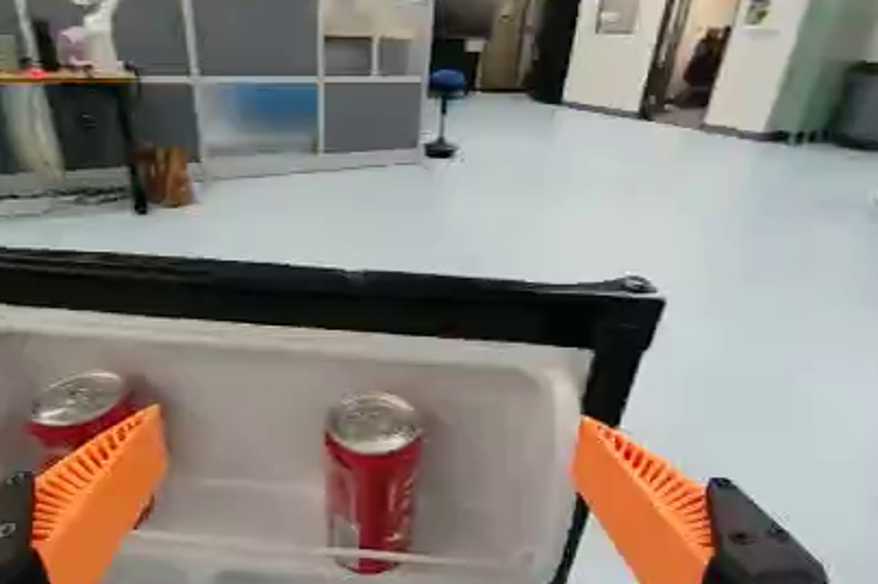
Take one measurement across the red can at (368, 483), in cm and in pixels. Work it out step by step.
True size ≈ 4.9 cm
Endpoints: (329, 483), (414, 483)
Apparent size = 414 - 329 = 85 px
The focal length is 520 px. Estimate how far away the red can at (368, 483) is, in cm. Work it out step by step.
Distance from the camera = focal length × true size / apparent size = 520 × 4.9 / 85 = 30.0 cm
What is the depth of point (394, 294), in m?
0.295
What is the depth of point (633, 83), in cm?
740.8
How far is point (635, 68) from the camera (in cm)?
734.2
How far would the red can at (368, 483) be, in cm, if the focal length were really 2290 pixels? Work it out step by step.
Distance from the camera = focal length × true size / apparent size = 2290 × 4.9 / 85 = 132.0 cm
